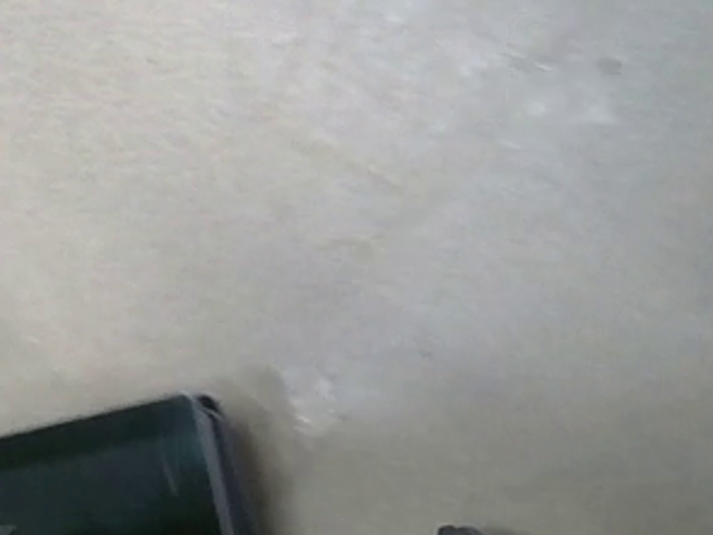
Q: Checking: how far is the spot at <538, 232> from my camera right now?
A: Approx. 5.8 in.
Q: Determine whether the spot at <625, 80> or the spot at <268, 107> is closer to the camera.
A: The spot at <625, 80>.
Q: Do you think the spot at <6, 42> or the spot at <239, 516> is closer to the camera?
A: The spot at <239, 516>.
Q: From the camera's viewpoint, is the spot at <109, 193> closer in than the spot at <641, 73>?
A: Nope.
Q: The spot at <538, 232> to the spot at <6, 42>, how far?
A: Approx. 4.1 in.
